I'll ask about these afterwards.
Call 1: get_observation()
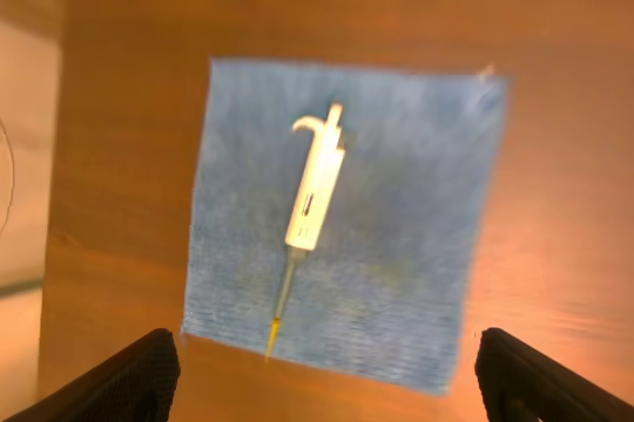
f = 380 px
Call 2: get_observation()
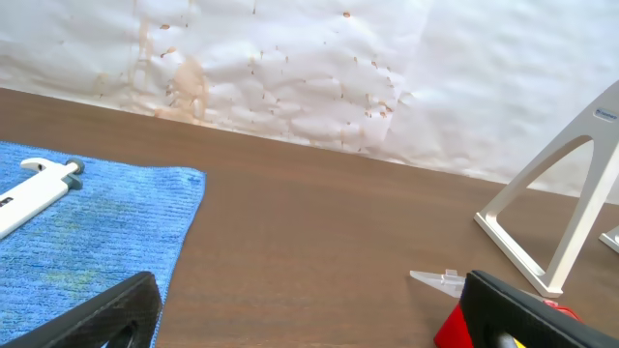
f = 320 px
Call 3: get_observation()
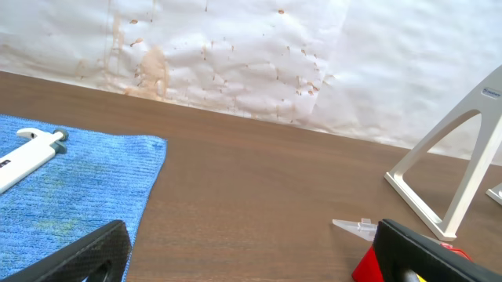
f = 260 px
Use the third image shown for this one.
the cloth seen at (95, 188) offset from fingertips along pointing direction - 174 mm
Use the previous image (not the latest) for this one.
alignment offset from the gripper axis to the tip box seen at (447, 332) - 127 mm to the right / 187 mm down
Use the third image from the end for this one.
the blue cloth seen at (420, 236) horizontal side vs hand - right
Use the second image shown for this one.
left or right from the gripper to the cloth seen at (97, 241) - left
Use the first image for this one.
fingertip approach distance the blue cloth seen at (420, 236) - 258 mm
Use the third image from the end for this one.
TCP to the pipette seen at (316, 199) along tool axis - 266 mm
